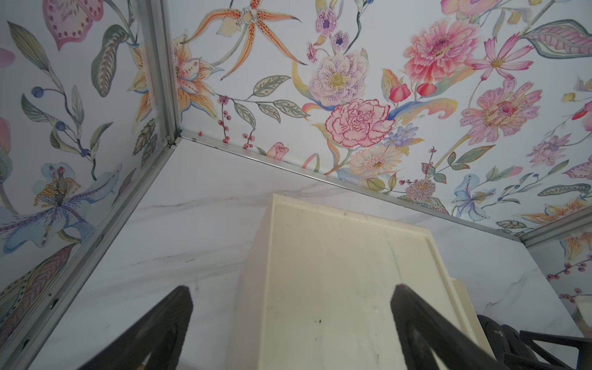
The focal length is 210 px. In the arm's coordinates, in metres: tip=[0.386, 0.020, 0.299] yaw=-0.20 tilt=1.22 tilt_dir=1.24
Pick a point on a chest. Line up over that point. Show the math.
Chest: at (337, 272)
Spot straight below the gripper: (231, 352)
Gap right in the picture ≈ 0.061 m
Gap up in the picture ≈ 0.038 m
Picture right, in the arm's axes = (cos(yaw), sin(yaw)) = (cos(-0.20), sin(-0.20)) = (0.980, -0.199)
Picture up, in the arm's axes = (-sin(yaw), cos(yaw)) = (0.199, 0.980)
Move = gap right × picture right + gap up × picture up = 0.061 × (0.980, -0.199) + 0.038 × (0.199, 0.980) = (0.067, 0.025) m
Target = tip + move = (0.386, 0.020) + (0.067, 0.025) = (0.453, 0.045) m
Length of the move = √(0.067² + 0.025²) = 0.072 m
Lined up before the move (within 0.02 m)? 0.072 ≥ 0.02, so no
